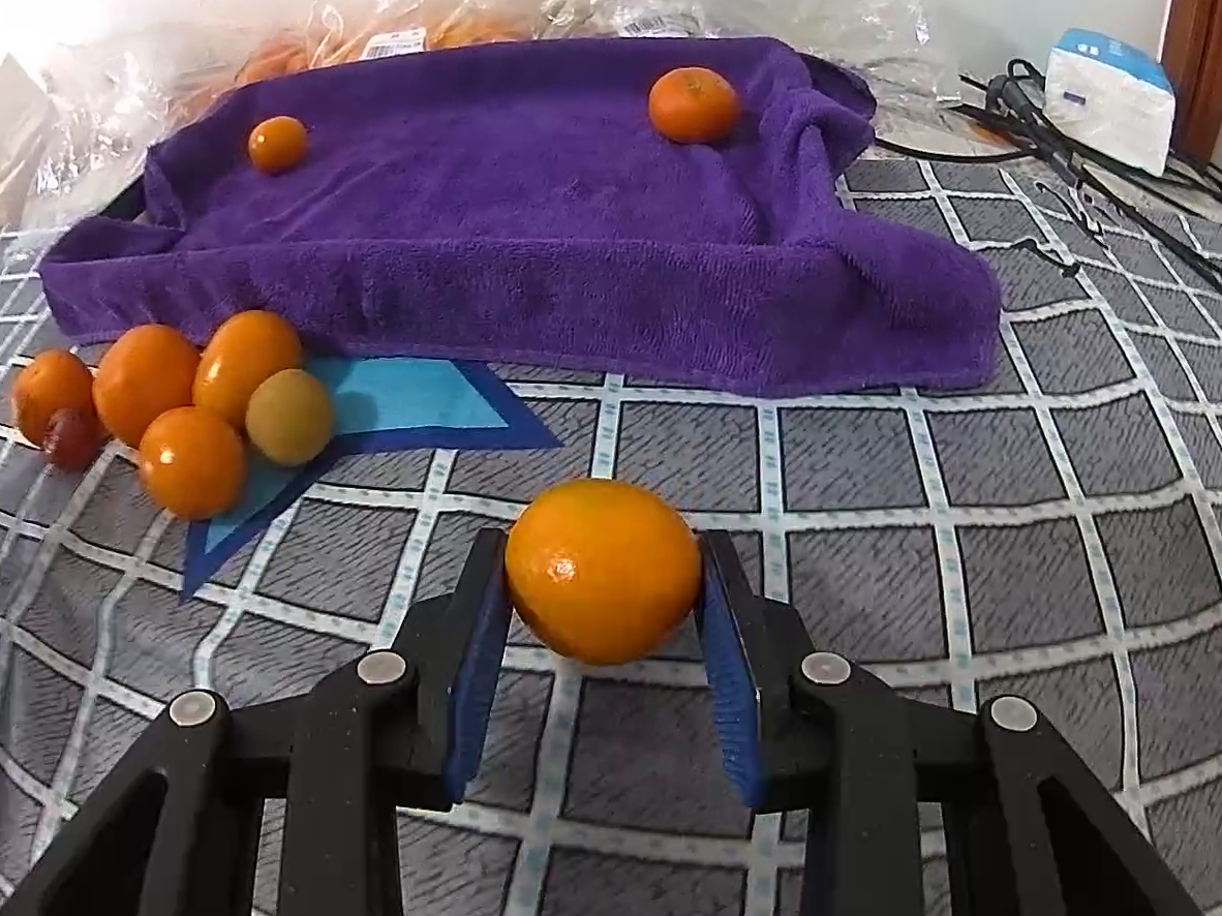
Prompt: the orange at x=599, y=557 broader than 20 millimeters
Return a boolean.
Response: True

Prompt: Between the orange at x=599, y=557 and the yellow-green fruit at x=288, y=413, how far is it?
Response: They're about 104 millimeters apart.

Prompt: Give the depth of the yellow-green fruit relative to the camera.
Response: The depth is 158 millimeters.

